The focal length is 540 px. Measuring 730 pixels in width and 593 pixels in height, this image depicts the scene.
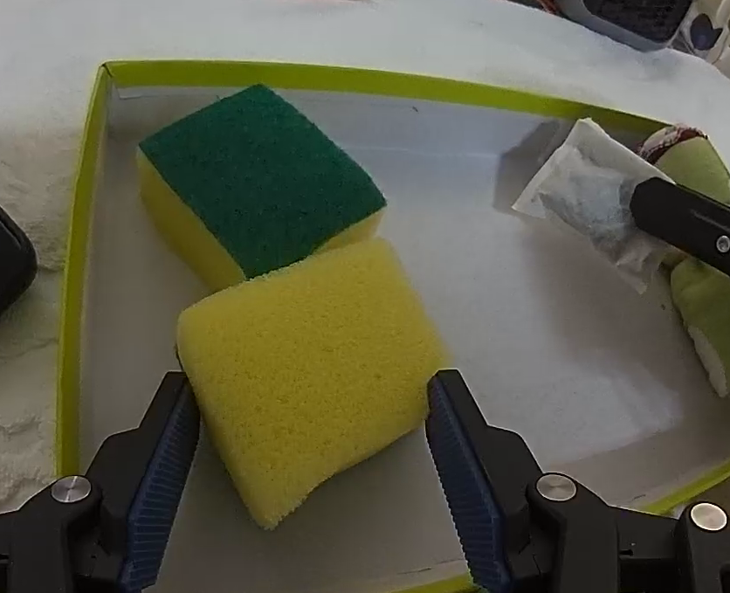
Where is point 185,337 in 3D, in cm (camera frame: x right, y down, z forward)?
(-3.6, 0.9, 10.5)

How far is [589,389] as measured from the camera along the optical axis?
0.171 meters

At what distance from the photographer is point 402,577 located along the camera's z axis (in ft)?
0.416

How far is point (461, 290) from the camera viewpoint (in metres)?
0.174

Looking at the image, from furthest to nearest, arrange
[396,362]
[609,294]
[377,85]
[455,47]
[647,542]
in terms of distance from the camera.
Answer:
[455,47]
[609,294]
[377,85]
[396,362]
[647,542]

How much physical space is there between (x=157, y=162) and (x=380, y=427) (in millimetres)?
87

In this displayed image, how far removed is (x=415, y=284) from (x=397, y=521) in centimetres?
7.3

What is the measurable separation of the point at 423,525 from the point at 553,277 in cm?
10.1

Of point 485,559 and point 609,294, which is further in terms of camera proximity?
point 609,294

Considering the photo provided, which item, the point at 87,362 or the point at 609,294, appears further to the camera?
the point at 609,294

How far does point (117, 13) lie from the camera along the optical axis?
0.199 meters

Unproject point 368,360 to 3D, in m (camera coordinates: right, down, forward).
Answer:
(0.001, 0.014, 0.117)

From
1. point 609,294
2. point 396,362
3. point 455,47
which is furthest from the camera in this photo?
point 455,47

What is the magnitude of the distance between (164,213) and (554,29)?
30.8cm

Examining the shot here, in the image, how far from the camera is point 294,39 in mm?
219

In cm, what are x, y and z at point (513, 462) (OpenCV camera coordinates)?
(2.6, 2.9, 8.8)

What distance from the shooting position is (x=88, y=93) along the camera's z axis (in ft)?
0.563

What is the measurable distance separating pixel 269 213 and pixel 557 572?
0.340 ft

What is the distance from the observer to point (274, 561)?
120mm

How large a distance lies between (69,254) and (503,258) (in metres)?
0.139

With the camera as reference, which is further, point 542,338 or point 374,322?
point 542,338

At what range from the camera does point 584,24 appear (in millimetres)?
342

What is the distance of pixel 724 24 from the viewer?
44.7 centimetres
